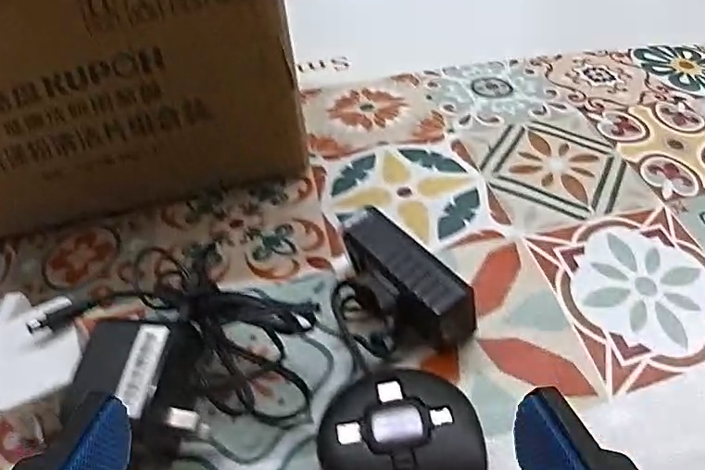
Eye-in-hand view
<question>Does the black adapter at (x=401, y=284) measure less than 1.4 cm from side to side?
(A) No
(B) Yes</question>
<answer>A</answer>
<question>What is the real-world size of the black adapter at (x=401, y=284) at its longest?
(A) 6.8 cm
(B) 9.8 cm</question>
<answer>A</answer>
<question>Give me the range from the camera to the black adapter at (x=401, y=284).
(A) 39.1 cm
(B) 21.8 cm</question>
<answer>B</answer>
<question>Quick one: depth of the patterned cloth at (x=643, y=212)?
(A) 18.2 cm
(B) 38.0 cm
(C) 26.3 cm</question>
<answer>C</answer>
